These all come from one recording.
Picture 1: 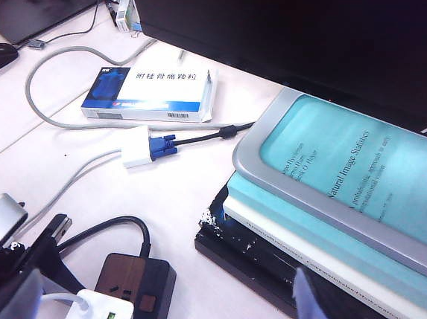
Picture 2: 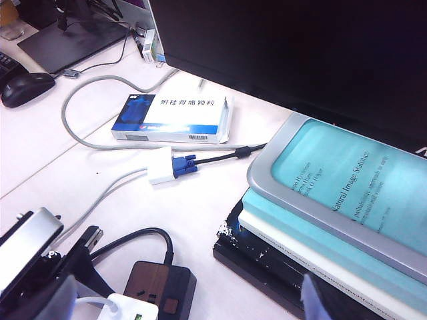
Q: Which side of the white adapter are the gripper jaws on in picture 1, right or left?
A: right
